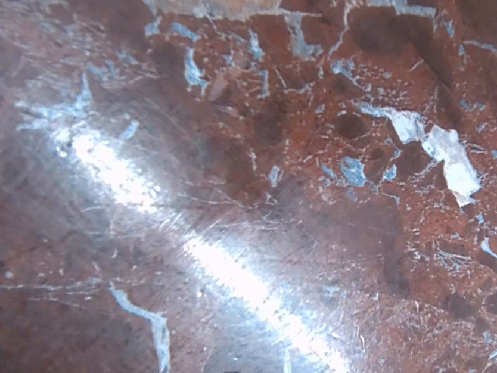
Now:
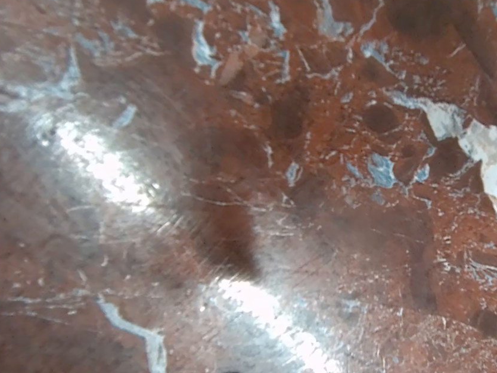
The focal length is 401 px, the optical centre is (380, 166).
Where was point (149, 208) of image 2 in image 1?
[151, 207]
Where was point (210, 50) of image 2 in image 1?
[199, 73]
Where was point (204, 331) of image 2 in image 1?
[202, 314]
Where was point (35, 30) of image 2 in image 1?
[54, 60]
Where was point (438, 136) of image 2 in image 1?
[403, 140]
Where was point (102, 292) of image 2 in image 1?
[113, 280]
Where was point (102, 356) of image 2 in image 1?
[114, 336]
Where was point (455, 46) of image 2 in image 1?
[414, 61]
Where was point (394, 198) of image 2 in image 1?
[365, 195]
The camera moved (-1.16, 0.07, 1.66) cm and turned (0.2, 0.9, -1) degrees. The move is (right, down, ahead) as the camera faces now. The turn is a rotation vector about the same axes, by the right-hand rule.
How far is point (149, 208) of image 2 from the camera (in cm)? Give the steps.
In image 1: (151, 207)
Lens distortion: small
With the camera's turn undone = (151, 207) rotated by (-0.2, -0.9, 1) degrees = (142, 205)
Parallax in x = 142 − 149 = -7 px, too small to triangulate
Depth by eye ≈ 10.5 cm
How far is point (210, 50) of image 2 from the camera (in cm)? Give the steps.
In image 1: (199, 73)
Lens distortion: small, but non-square pixels can throw off triangulation
Depth by eye ≈ 9.7 cm
